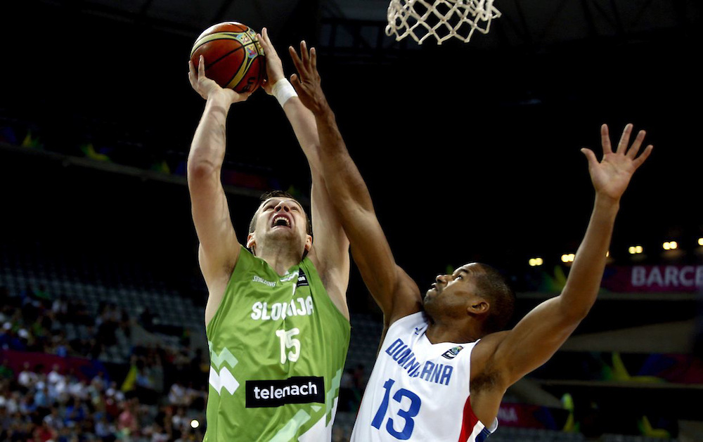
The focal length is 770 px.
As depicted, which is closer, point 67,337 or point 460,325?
point 460,325

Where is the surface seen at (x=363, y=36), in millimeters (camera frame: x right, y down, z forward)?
(243, -3866, 16250)

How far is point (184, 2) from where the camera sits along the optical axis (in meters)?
15.6

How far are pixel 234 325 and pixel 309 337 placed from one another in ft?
1.03

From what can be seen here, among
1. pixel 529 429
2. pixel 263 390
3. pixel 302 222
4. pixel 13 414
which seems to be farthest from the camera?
pixel 529 429

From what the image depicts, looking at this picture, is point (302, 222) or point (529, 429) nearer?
point (302, 222)

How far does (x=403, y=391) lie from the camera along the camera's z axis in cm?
312

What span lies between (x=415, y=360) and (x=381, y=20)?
13698 mm

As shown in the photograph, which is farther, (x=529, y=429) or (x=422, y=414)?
(x=529, y=429)

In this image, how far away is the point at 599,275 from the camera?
2814 millimetres

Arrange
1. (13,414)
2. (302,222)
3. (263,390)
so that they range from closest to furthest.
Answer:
(263,390)
(302,222)
(13,414)

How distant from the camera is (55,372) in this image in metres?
12.4

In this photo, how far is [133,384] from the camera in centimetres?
1305

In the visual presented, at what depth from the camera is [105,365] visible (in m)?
13.1

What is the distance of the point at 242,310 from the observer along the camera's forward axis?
3.21 meters

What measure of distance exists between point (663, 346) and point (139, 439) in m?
11.3

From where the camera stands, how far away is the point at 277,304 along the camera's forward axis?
324cm

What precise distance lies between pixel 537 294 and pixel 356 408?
544 cm

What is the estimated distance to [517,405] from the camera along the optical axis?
16031 millimetres

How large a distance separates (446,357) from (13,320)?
38.6 feet

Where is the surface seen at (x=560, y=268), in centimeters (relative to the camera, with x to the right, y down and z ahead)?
(482, 110, 1784)

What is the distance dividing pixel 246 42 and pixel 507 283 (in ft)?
5.49

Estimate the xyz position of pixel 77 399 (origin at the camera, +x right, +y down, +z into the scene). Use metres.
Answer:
(-4.15, 2.71, 11.74)
